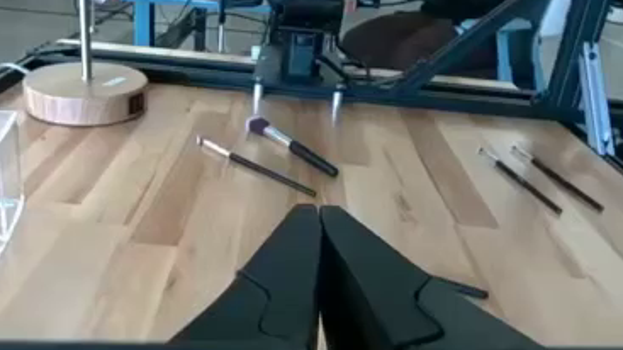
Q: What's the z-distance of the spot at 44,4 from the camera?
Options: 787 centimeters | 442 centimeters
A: 442 centimeters
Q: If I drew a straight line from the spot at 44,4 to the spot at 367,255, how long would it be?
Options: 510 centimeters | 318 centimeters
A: 510 centimeters
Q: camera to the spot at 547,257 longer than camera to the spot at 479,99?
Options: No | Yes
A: No
